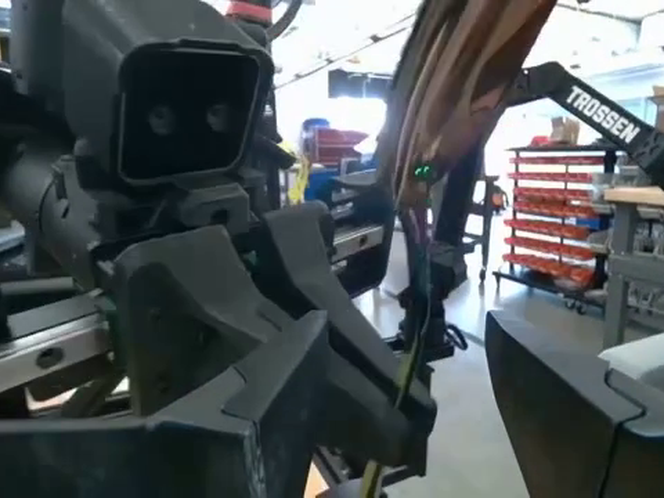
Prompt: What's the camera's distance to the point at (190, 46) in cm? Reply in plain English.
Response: In this image, the depth of the point at (190, 46) is roughly 12.7cm.

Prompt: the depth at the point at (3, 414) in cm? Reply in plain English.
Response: The distance from the camera to the point at (3, 414) is 12.8cm.

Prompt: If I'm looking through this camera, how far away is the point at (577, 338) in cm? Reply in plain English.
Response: The distance from the camera to the point at (577, 338) comes out to 269.5cm.

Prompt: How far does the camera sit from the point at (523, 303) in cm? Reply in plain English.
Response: The point at (523, 303) appears at a camera distance of 336.5cm.

